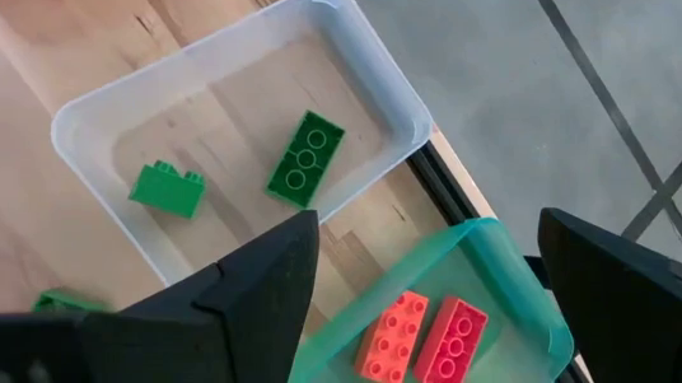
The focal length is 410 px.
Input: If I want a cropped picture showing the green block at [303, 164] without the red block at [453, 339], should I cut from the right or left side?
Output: Right
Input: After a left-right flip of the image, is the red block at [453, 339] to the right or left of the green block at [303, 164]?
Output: Left
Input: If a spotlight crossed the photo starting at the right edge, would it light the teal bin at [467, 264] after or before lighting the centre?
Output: Before
